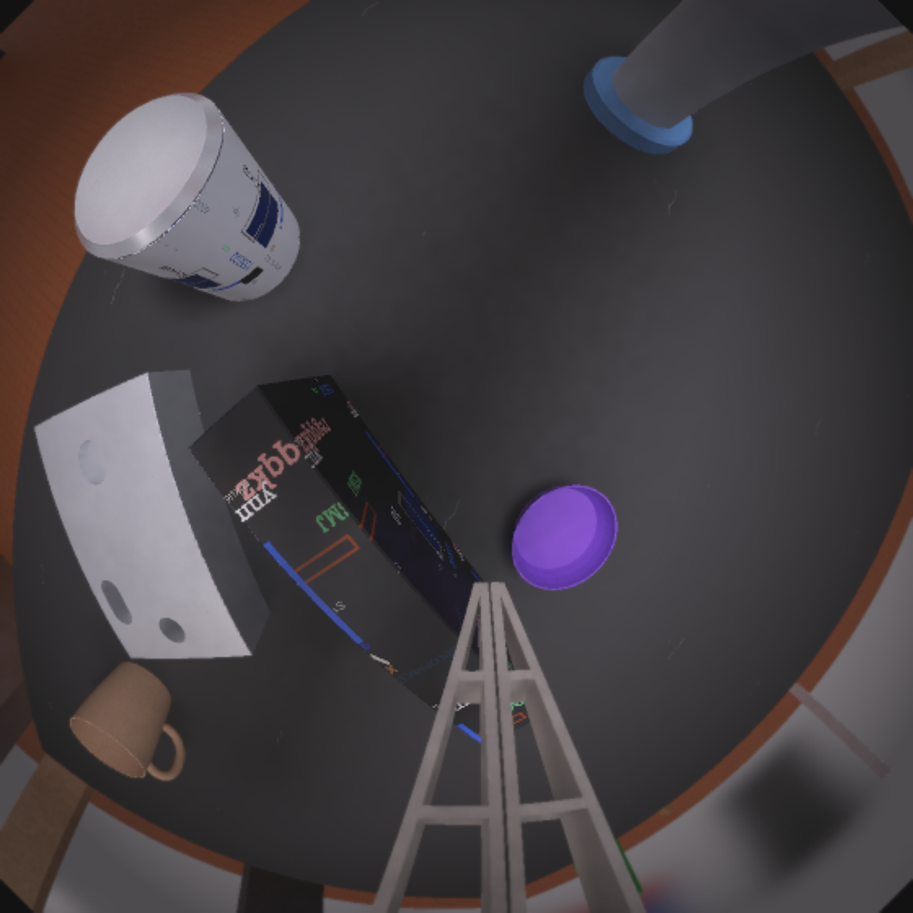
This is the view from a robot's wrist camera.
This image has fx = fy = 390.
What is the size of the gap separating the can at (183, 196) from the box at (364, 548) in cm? 6.2
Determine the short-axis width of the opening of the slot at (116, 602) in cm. 1.9
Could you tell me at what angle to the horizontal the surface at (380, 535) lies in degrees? 89
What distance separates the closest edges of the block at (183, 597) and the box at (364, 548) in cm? 6.2
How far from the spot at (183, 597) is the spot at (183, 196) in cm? 20.8
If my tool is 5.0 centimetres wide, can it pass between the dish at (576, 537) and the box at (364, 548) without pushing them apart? no
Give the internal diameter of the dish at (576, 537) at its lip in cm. 7.2
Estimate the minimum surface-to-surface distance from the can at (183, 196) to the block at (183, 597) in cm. 4.9
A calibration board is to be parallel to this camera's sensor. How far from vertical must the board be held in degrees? 74
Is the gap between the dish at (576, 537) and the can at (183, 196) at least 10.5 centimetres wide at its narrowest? yes
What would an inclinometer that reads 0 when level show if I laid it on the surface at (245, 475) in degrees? 0
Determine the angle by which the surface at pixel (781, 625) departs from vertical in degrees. 90
